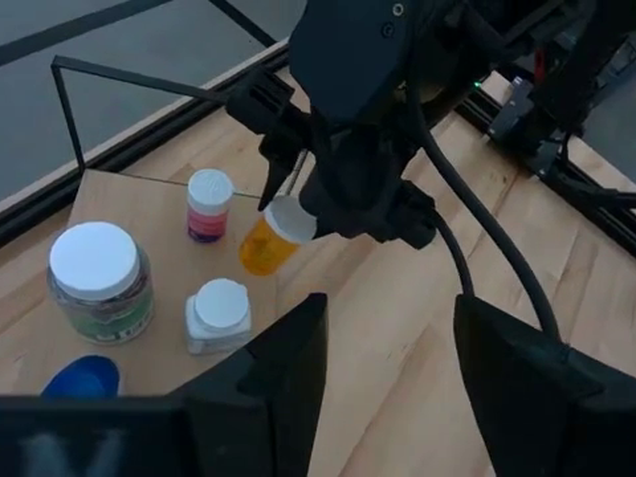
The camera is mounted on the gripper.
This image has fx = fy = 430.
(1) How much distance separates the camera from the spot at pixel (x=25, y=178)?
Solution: ~135.9 cm.
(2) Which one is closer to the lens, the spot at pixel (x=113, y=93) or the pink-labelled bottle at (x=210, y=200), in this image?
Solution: The pink-labelled bottle at (x=210, y=200).
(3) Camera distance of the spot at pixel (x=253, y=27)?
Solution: ~197.8 cm.
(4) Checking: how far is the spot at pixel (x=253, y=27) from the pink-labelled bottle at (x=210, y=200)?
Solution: ~185.9 cm.
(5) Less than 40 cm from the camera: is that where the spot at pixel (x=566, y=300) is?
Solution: Nope.
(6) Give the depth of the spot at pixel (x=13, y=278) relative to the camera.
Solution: ~42.0 cm.
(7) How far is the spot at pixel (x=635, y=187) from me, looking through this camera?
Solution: ~77.7 cm.
